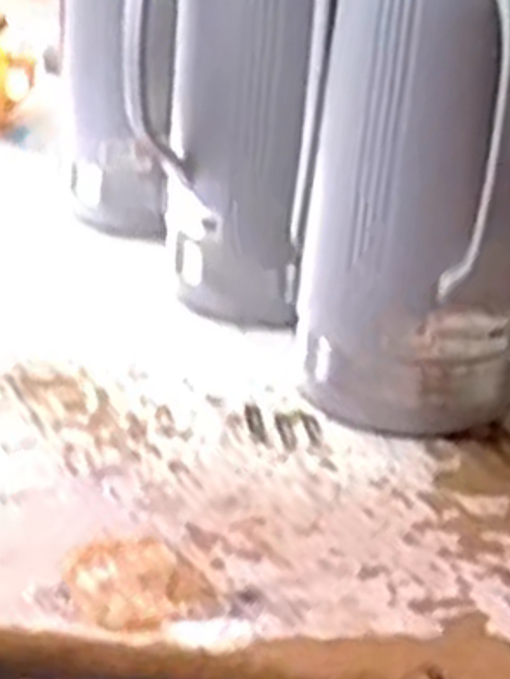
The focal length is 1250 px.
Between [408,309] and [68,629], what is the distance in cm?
29.9

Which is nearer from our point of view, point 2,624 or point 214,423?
point 2,624

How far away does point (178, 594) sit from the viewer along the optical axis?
65.5 cm

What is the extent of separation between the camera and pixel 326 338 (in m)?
0.827

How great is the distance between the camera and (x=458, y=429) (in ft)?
2.787

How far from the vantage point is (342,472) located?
78.8 centimetres

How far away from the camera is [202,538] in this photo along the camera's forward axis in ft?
2.306

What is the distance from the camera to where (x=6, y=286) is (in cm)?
98.9

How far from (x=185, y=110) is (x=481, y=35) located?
0.306 m

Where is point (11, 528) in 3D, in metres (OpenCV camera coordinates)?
(-0.138, 0.107, 0.696)

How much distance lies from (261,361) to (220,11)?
242mm

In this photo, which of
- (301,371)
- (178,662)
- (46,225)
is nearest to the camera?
(178,662)

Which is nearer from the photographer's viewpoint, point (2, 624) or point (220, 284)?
point (2, 624)

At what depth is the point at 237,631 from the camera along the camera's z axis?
2.072 feet

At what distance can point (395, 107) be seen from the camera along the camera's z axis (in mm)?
741

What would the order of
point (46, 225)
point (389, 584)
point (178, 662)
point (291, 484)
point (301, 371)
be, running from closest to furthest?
point (178, 662)
point (389, 584)
point (291, 484)
point (301, 371)
point (46, 225)

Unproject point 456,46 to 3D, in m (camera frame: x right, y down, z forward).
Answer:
(0.109, -0.158, 0.698)

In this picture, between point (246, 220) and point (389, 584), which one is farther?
point (246, 220)

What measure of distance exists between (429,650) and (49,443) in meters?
0.288

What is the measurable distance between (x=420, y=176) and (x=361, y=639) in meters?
0.271

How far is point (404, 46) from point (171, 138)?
0.284 meters

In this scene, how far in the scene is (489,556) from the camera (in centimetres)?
71.2

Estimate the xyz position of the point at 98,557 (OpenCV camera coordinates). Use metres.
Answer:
(-0.086, 0.120, 0.677)
